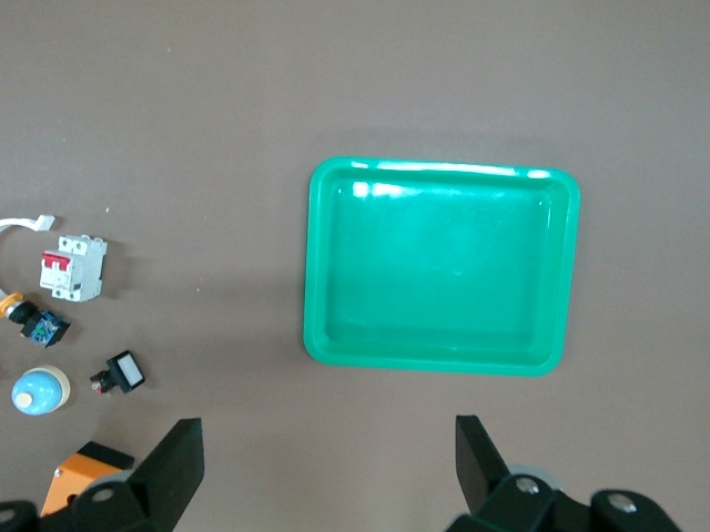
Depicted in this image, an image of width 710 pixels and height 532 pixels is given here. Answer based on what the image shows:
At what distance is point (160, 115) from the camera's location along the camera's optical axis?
0.55m

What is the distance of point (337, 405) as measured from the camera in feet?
1.93

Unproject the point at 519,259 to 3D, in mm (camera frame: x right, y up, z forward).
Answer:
(211, 10, 557)

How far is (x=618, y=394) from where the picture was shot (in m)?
0.58

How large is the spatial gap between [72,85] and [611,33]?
677mm

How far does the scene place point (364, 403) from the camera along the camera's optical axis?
58.6 centimetres

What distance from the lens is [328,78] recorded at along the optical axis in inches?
21.03

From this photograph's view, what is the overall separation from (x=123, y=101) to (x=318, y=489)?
584 millimetres

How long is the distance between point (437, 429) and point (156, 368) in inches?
15.56

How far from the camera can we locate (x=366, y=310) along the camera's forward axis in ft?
1.88

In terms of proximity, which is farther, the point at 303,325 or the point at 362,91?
the point at 303,325

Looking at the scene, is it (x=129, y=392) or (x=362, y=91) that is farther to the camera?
(x=129, y=392)

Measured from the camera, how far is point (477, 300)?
0.57 metres

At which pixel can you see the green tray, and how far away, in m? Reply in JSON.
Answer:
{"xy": [444, 169], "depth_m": 0.523}

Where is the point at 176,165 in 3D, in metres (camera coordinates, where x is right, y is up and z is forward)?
(-0.234, 0.132, 0.553)

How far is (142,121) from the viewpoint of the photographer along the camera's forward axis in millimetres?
547

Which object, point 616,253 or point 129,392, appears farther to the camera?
point 129,392

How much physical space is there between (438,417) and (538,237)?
275 millimetres
